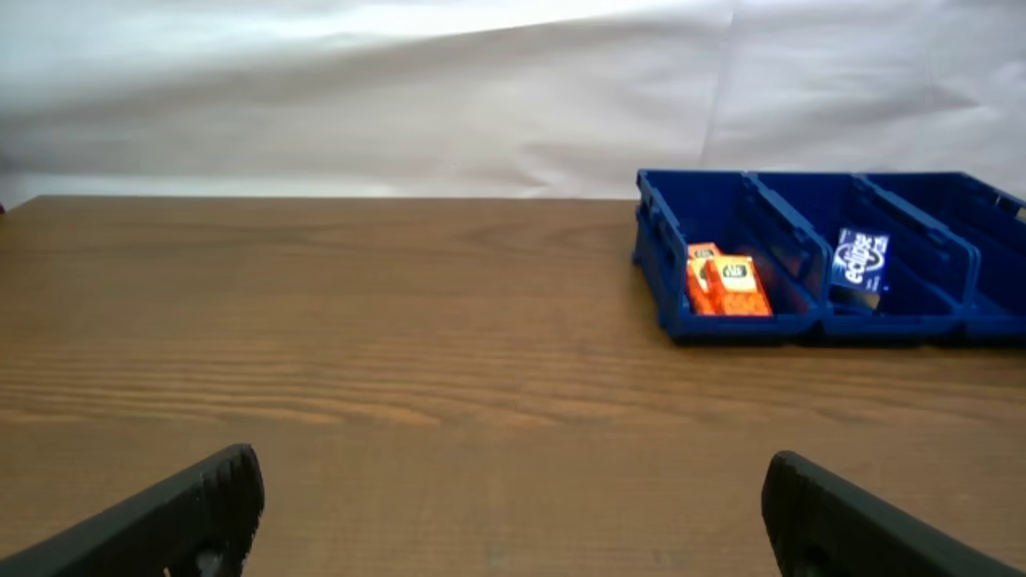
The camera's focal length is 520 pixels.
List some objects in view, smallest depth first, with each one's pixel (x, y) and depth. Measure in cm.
1. blue eclipse gum box: [860, 257]; 36.4 cm
2. blue plastic bin: [930, 271]; 37.4 cm
3. orange box: [735, 286]; 38.4 cm
4. orange box: [698, 254]; 41.8 cm
5. blue plastic bin: [977, 212]; 43.5 cm
6. blue plastic bin: [730, 209]; 46.7 cm

